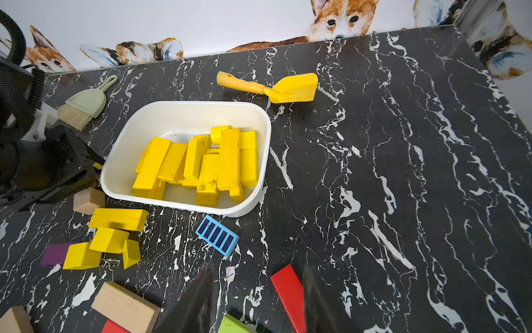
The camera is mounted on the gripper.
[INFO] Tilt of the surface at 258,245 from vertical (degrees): 90°
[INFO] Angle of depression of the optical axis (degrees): 62°
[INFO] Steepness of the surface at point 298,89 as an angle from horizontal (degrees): 11°
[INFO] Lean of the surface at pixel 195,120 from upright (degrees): 7°
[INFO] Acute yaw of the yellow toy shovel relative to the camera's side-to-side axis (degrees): 8°
